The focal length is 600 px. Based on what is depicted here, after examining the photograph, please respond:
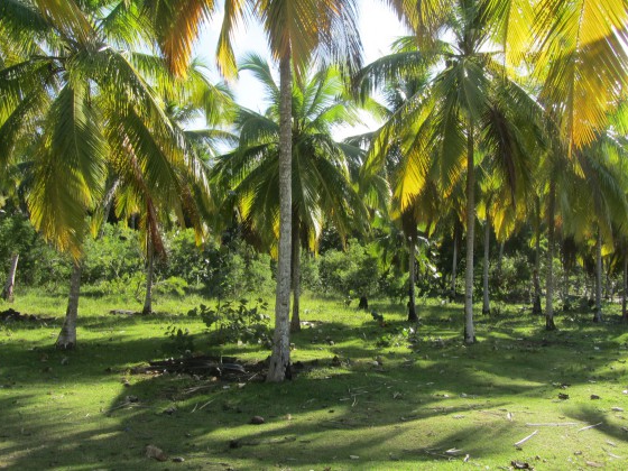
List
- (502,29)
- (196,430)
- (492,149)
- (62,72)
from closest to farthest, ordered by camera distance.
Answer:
(502,29), (196,430), (62,72), (492,149)

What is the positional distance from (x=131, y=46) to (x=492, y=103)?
324 inches

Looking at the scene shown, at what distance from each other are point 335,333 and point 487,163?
357 inches

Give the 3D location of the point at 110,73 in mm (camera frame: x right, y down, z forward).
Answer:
(-3180, -2532, 9313)

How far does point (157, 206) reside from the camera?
10844 mm

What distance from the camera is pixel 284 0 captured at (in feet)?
24.2

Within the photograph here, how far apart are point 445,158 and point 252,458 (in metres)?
8.72

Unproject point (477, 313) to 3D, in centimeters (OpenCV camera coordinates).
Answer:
(694, 332, 2536)

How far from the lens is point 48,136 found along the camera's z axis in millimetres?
9367

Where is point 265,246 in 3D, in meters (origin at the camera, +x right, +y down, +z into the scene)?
(-1.23, 0.27, 15.04)

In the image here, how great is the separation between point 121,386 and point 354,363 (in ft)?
15.0

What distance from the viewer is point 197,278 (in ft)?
86.8

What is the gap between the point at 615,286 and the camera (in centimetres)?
4462

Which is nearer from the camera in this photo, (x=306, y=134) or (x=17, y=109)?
(x=17, y=109)

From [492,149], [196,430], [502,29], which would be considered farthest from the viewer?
[492,149]

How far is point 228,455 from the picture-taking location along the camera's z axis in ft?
19.7

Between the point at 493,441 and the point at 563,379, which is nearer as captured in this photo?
the point at 493,441

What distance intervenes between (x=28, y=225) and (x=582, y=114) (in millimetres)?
24207

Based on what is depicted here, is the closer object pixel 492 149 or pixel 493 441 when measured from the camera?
pixel 493 441

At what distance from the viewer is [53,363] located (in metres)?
10.9

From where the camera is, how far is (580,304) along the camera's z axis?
3020 centimetres

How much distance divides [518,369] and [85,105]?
379 inches

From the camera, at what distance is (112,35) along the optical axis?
416 inches
